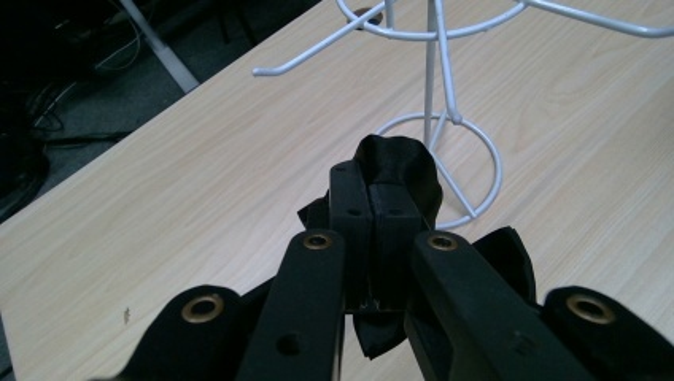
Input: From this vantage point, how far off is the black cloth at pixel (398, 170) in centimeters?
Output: Approximately 11.3 centimeters.
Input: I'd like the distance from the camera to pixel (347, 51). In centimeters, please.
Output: It's roughly 45.8 centimeters from the lens.
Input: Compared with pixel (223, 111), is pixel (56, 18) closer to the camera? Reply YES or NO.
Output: NO
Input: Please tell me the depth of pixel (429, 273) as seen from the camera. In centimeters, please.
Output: About 6.8 centimeters.
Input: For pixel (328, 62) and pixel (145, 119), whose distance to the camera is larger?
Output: Pixel (145, 119), by depth.
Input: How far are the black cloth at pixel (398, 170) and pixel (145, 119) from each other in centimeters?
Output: Roughly 155.4 centimeters.
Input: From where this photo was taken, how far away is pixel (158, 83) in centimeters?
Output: The camera is 150.2 centimeters from pixel (158, 83).
